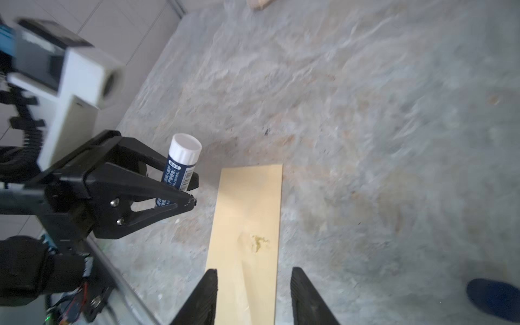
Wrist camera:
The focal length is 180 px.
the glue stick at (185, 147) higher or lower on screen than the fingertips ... Higher.
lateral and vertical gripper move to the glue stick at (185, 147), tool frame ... 5.2 cm to the left, then 3.9 cm up.
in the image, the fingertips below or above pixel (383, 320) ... Above.
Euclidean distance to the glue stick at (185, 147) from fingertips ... 10.5 cm.
